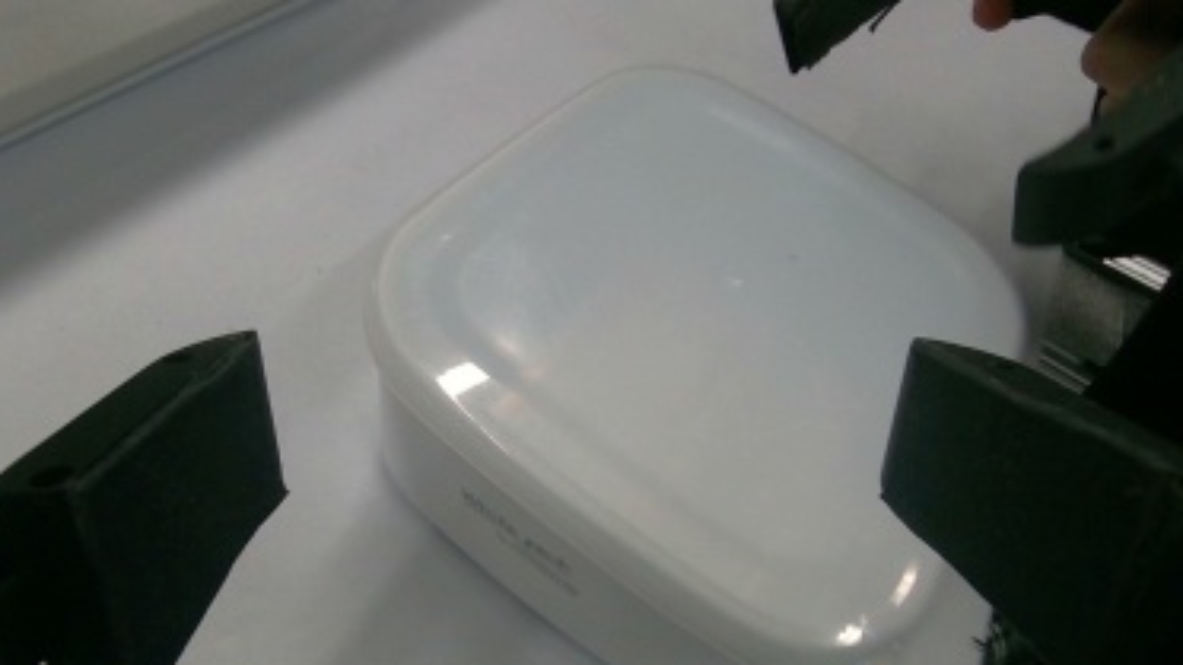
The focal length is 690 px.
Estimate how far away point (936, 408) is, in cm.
8.4
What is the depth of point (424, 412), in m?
0.117
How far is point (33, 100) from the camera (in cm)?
19.8
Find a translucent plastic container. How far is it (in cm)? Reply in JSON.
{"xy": [659, 294], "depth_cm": 13.5}
